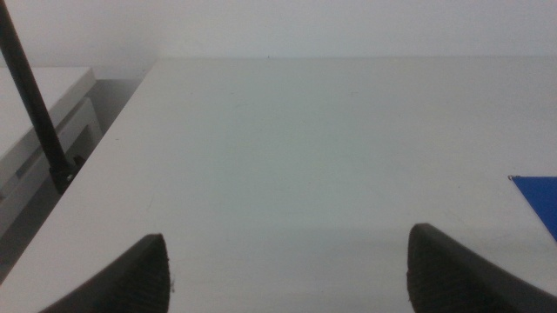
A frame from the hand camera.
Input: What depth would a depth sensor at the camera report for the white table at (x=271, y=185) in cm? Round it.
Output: 36 centimetres
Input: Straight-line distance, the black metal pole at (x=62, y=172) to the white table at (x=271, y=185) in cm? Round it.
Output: 24 centimetres
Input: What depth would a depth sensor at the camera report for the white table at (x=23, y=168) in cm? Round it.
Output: 44 centimetres
